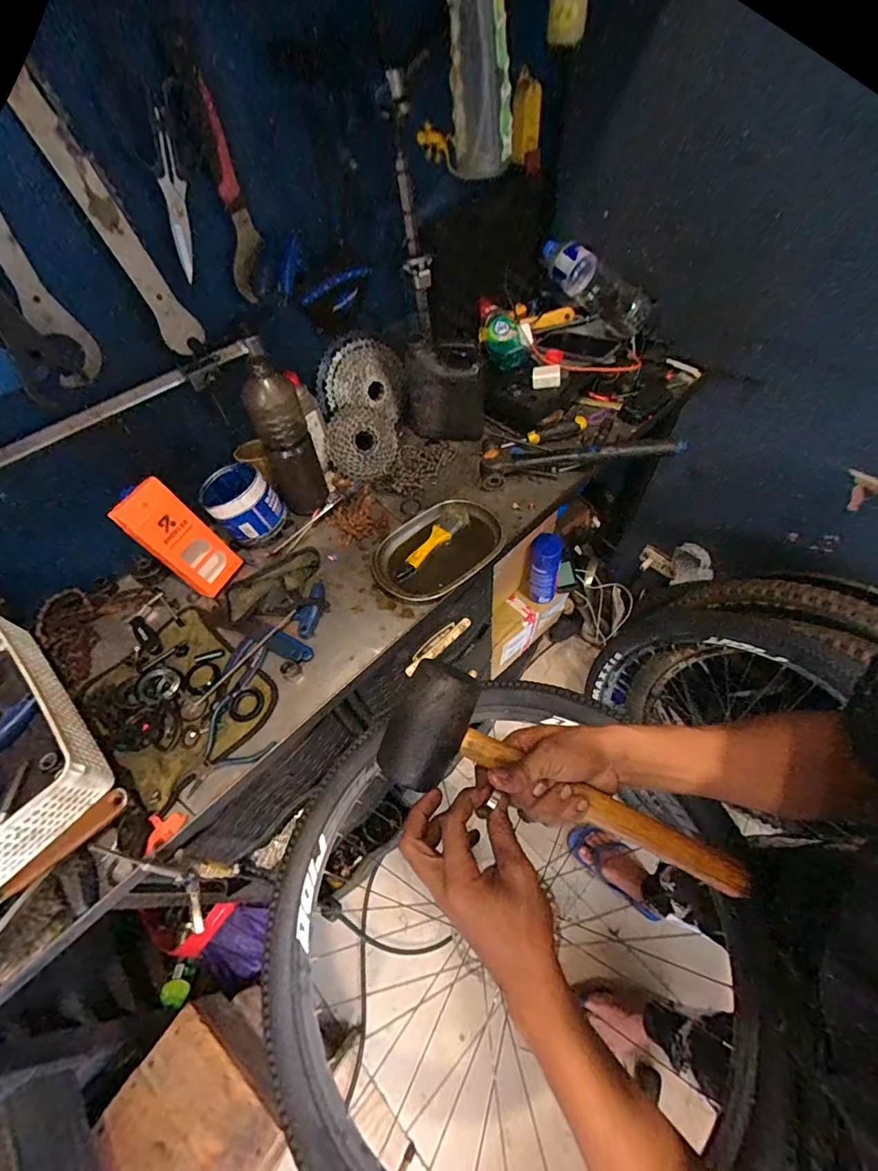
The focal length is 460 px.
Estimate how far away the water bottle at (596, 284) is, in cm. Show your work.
Opposite edges: (542, 248), (644, 327)
Actual size ~ 25.9 cm
Size in the image = sqrt((644 - 542)**2 + (327 - 248)**2) = 129 px
Distance = focal length * actual size / size in the image = 460 * 25.9 / 129 = 92.4 cm
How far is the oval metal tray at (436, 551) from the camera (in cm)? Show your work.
Opposite edges: (382, 591), (490, 512)
Actual size ~ 21.4 cm
Size in the image = sqrt((490 - 382)**2 + (591 - 512)**2) = 134 px
Distance = focal length * actual size / size in the image = 460 * 21.4 / 134 = 73.5 cm
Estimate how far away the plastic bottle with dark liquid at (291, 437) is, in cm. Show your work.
Opposite edges: (254, 356), (313, 513)
Actual size ~ 26.2 cm
Size in the image = sqrt((313 - 254)**2 + (513 - 356)**2) = 168 px
Distance = focal length * actual size / size in the image = 460 * 26.2 / 168 = 71.7 cm
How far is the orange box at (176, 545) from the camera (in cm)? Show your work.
Opposite edges: (128, 494), (227, 585)
Actual size ~ 19.9 cm
Size in the image = sqrt((227 - 128)**2 + (585 - 494)**2) = 134 px
Distance = focal length * actual size / size in the image = 460 * 19.9 / 134 = 68.3 cm
